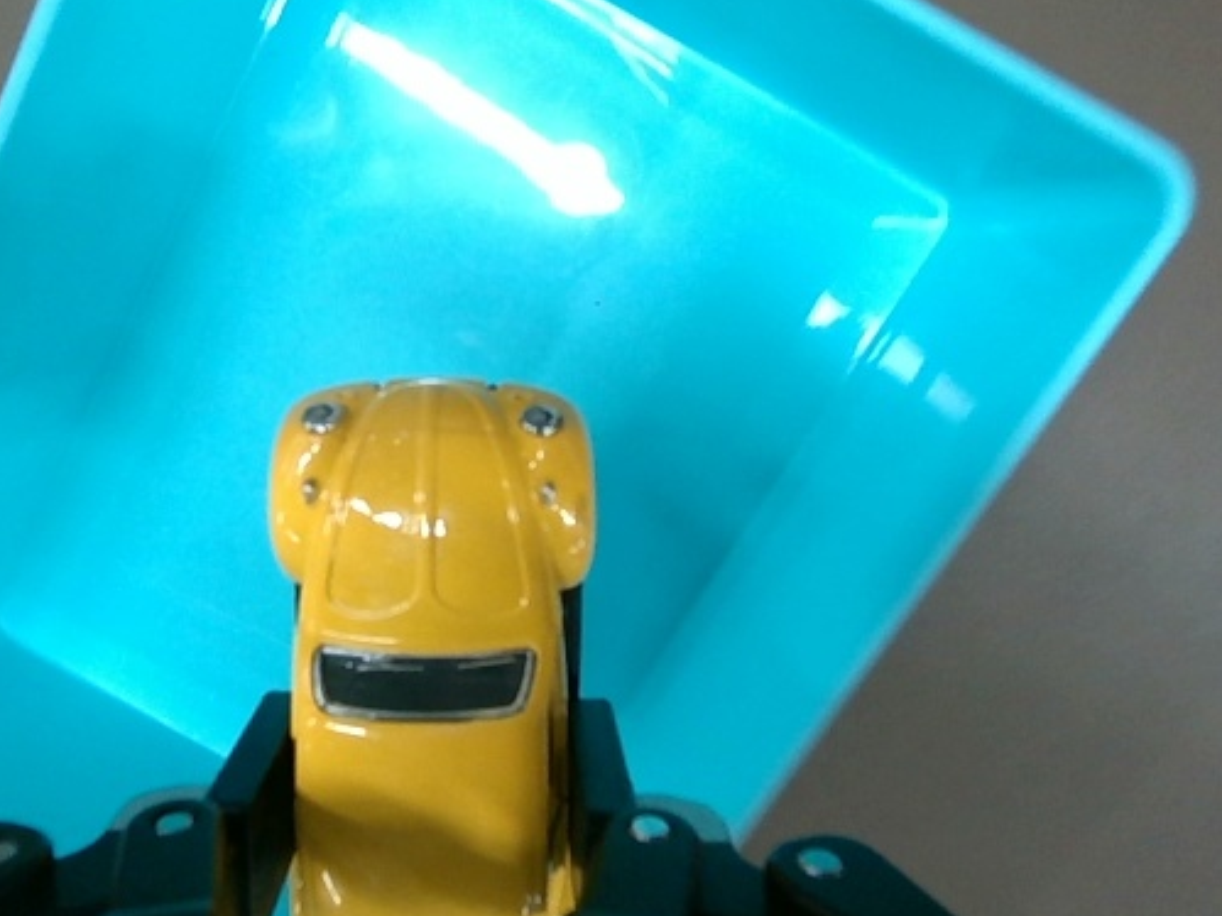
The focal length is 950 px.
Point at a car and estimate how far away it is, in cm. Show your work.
Pixel: (432, 662)
Endpoints: (292, 690), (571, 690)
Span in the image = 571 − 292 = 279 px
True span ≈ 3.9 cm
Distance from the camera = focal length × true span ÷ span in the image = 950 × 3.9 ÷ 279 = 13.3 cm
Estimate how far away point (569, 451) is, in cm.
13.9
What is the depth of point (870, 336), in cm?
30.8
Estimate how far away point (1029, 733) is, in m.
0.332
